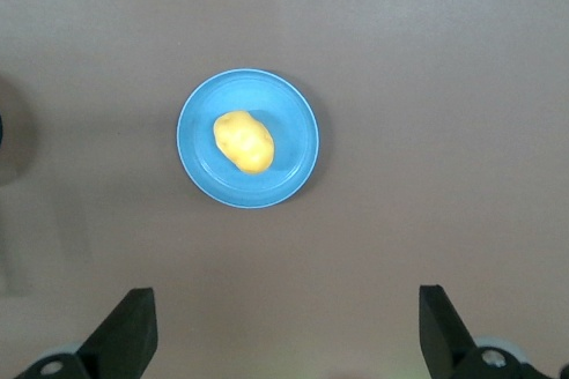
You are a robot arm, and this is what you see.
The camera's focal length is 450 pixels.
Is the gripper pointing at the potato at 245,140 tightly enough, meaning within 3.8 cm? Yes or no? No.
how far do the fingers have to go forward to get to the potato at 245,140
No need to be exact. About 42 cm.
